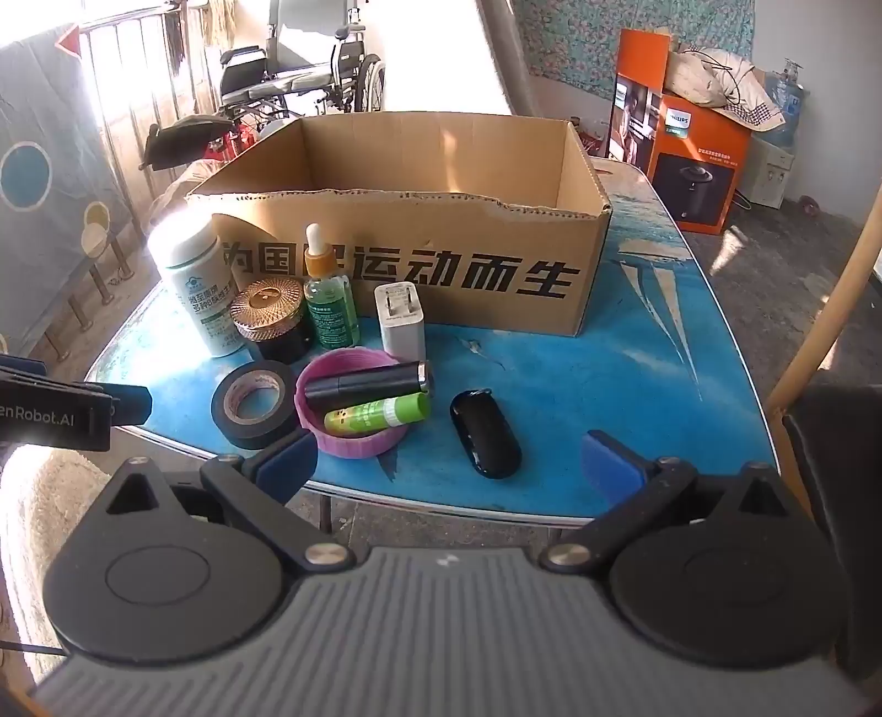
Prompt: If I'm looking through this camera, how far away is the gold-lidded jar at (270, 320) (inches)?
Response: 10.5

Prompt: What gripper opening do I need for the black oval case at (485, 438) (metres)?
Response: 0.031

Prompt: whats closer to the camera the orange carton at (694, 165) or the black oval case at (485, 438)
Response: black oval case

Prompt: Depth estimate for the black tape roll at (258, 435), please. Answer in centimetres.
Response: 23.7

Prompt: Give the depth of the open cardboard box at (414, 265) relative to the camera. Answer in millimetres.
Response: 284

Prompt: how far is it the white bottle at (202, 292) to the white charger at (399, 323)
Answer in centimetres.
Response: 14.7

